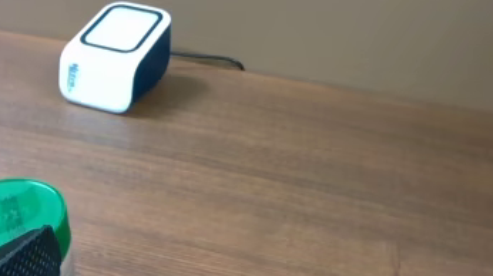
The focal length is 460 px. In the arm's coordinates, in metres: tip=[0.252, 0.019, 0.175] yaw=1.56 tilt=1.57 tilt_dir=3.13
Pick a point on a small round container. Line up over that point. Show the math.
Small round container: at (6, 207)
Where the gripper would land: below the image
Error right in the image: about -0.131 m
Error up in the image: about 0.116 m
Image right, in the arm's axes = (cos(yaw), sin(yaw)) = (cos(1.56), sin(1.56)) = (0.011, 1.000)
Image up, in the arm's axes = (-sin(yaw), cos(yaw)) = (-1.000, 0.011)
Move = error right * image right + error up * image up = -0.131 * (0.011, 1.000) + 0.116 * (-1.000, 0.011) = (-0.117, -0.130) m
Goal = tip + move = (0.252, 0.019) + (-0.117, -0.130) = (0.135, -0.111) m
Distance to move = sqrt((-0.117)^2 + (-0.130)^2) = 0.175 m
Lined up already (within 0.02 m)? 0.175 >= 0.02, so no
